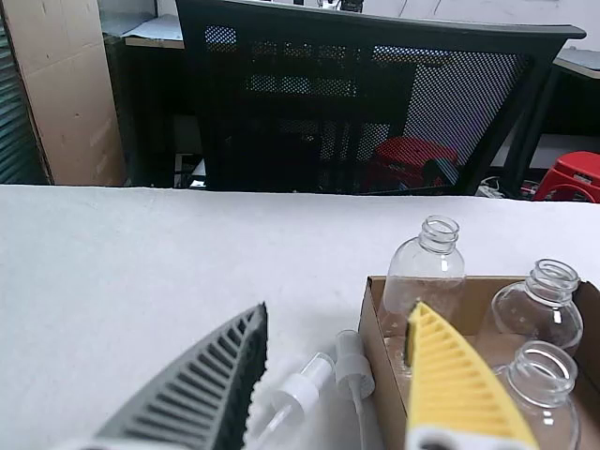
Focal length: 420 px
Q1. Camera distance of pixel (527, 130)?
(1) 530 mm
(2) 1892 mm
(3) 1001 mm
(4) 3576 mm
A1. 2

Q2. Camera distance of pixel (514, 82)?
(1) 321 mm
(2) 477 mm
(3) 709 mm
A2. 3

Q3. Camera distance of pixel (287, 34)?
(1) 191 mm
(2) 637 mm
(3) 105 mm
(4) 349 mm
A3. 2

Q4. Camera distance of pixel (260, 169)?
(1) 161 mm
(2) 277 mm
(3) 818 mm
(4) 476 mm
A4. 3

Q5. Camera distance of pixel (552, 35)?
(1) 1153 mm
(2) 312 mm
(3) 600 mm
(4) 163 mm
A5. 3

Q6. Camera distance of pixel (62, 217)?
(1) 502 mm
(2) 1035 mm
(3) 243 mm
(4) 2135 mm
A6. 1

